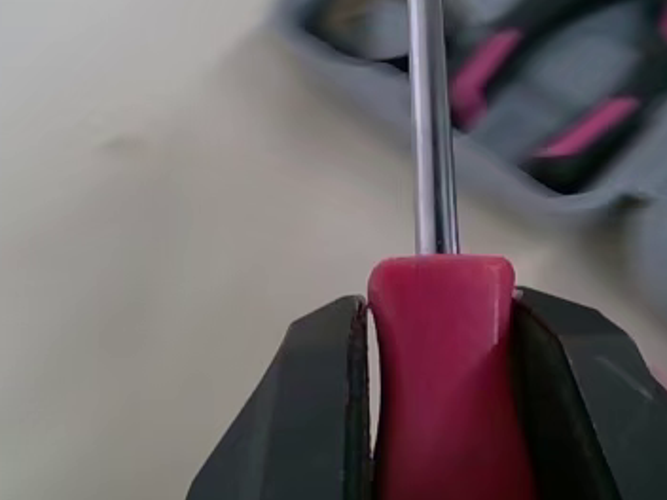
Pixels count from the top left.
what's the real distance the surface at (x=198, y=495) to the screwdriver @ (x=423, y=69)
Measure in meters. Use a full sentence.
Between the surface at (x=198, y=495) and the screwdriver @ (x=423, y=69), the distance is 0.069 m.

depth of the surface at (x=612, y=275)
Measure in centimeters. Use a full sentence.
Along the camera's viewing axis, the surface at (x=612, y=275) is 18.0 cm out.

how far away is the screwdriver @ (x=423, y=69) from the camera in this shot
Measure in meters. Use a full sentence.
The screwdriver @ (x=423, y=69) sits 0.108 m from the camera.

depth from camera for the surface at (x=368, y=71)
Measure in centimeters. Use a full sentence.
In camera coordinates, the surface at (x=368, y=71) has a depth of 20.8 cm.

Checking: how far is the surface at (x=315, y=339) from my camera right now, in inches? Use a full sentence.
From the viewpoint of this photo, the surface at (x=315, y=339) is 3.4 in away.

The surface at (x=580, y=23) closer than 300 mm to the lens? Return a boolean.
True

